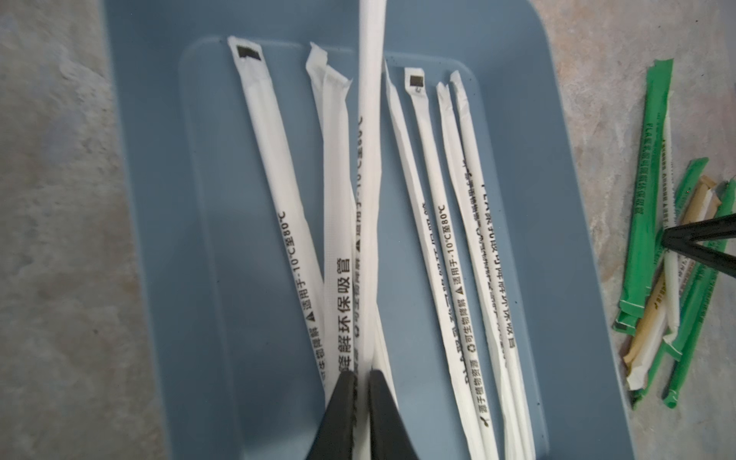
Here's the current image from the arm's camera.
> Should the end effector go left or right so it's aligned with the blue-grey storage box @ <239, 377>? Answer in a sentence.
For alignment with the blue-grey storage box @ <239, 377>, the direction of travel is left.
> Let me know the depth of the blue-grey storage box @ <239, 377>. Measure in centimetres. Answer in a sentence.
The blue-grey storage box @ <239, 377> is at a depth of 10.2 cm.
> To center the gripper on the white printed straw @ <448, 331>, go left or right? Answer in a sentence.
The white printed straw @ <448, 331> is positioned to the gripper's right.
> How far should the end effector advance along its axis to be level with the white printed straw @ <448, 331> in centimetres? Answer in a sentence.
Projected onto the approach axis, the distance from the fingertips to the white printed straw @ <448, 331> comes to 3.0 cm.
